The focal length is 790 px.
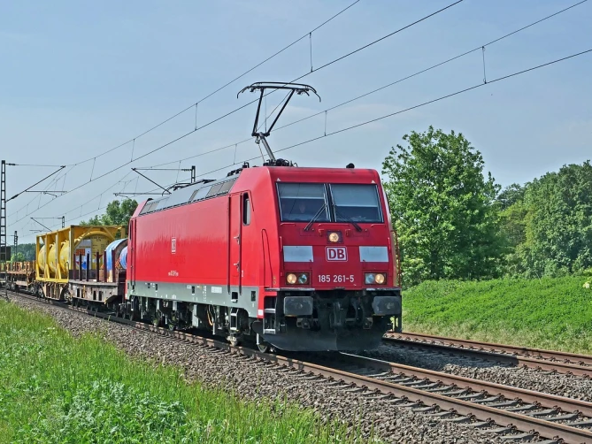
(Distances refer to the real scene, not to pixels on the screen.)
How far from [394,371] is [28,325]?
9.73 meters

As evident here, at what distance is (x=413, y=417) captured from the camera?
30.8 ft

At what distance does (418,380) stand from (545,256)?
232 feet

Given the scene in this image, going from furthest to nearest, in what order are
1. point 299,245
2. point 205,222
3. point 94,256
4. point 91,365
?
1. point 94,256
2. point 205,222
3. point 299,245
4. point 91,365

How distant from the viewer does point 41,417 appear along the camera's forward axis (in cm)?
836

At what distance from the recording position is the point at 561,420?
934 cm

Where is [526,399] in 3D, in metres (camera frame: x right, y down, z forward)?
(2.99, 2.30, 10.37)

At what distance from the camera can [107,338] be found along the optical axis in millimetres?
18631

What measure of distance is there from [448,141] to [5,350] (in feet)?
117

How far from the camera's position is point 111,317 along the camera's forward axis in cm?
2793

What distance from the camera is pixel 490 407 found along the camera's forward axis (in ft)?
31.2

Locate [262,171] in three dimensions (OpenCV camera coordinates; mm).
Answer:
(-633, -958, 14909)

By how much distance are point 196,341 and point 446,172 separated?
29.7 metres

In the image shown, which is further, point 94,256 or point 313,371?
point 94,256

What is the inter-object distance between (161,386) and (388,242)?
652 cm

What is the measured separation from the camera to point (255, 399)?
33.1 feet

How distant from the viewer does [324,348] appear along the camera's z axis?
14.4 metres

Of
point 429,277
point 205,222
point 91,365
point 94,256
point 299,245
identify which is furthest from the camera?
point 429,277

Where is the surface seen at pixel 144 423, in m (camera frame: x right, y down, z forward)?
(-1.46, 1.95, 7.63)

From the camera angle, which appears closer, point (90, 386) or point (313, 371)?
point (90, 386)

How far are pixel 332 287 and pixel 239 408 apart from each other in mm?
6002

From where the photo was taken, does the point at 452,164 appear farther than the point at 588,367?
Yes

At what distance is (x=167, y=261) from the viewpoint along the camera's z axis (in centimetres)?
2029
